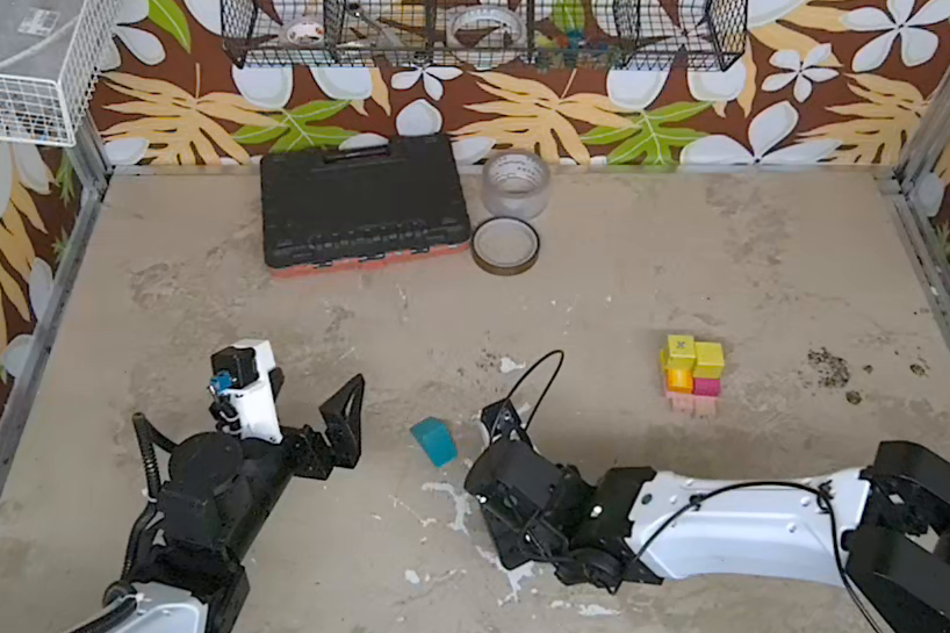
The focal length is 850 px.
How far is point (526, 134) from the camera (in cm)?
122.4
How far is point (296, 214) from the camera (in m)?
1.11
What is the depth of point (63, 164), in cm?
120.2
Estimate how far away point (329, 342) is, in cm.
104.6
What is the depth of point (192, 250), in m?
1.14
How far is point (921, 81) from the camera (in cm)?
115.2
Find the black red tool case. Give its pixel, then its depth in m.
(340, 207), 1.130 m
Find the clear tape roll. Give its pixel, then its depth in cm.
(516, 182), 121.2 cm
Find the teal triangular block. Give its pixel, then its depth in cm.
(437, 439), 96.0 cm
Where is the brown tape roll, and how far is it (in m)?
(506, 245), 1.142 m
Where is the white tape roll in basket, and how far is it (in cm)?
(481, 26), 100.8 cm
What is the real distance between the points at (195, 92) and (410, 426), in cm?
55.2
